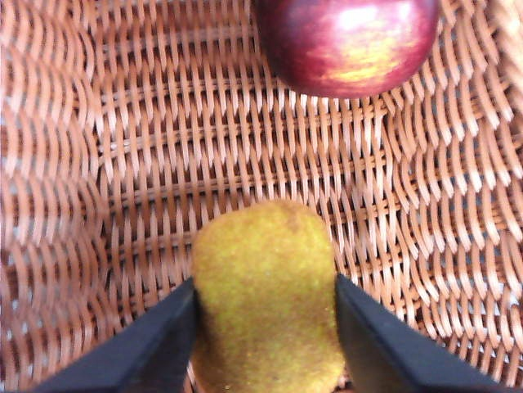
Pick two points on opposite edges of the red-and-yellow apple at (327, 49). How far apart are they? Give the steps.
Real size ≈ 6.1 cm
Edge pixels: (263, 49), (431, 49)
Size in pixels = 431 - 263 = 168 px
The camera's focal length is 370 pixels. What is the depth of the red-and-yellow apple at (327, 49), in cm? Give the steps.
Distance from the camera = focal length × real size / size in pixels = 370 × 6.1 / 168 = 13.4 cm
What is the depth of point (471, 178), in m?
0.14
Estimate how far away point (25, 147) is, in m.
0.12
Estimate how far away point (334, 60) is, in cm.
12.8
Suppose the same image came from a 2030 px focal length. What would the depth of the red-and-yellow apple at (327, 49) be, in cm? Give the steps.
Distance from the camera = focal length × real size / size in pixels = 2030 × 6.1 / 168 = 73.7 cm
